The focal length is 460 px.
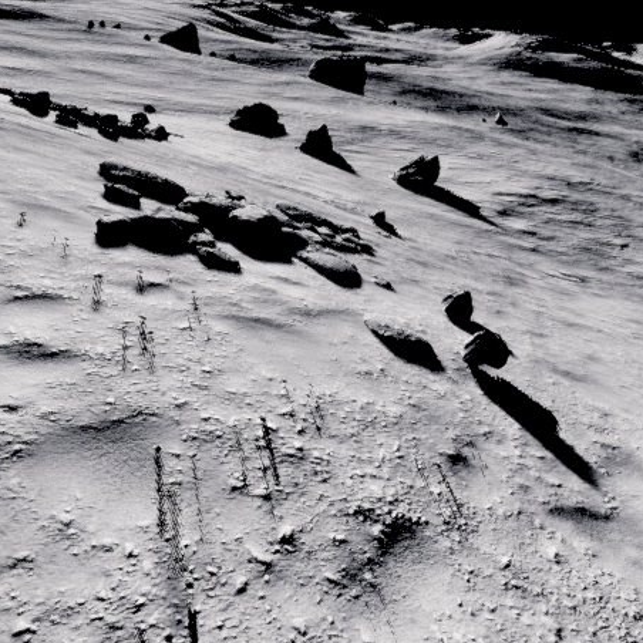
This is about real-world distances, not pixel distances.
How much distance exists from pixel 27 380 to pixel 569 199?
1458 inches

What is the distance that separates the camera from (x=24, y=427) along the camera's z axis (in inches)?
126

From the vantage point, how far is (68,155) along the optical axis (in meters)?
10.7

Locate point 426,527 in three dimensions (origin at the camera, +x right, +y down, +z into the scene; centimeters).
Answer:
(83, 161, 371)

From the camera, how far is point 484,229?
22194 mm

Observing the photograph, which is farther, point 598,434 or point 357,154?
point 357,154

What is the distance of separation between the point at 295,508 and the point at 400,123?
191 ft

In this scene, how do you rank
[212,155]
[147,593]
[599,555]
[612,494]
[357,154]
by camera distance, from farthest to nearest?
[357,154] > [212,155] > [612,494] > [599,555] > [147,593]

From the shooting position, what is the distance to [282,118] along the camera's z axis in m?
48.9

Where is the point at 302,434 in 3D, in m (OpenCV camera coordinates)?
(-0.17, 1.00, 4.16)

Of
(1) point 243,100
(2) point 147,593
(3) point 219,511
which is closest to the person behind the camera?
(2) point 147,593

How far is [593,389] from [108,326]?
25.6 ft

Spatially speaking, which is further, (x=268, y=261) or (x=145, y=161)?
(x=145, y=161)

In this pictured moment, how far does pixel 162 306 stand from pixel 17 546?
3201 millimetres

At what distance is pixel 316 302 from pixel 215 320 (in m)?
2.06

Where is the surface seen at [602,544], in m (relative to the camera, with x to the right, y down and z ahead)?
(2.59, 2.03, 4.30)

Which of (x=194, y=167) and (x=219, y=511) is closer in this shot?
(x=219, y=511)

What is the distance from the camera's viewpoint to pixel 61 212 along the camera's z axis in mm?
7081

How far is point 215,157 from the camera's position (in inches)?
760

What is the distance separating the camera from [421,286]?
1080 cm

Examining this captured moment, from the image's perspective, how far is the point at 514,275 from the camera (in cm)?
1592

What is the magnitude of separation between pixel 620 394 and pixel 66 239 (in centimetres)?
930

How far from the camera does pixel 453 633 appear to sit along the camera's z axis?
2.97m
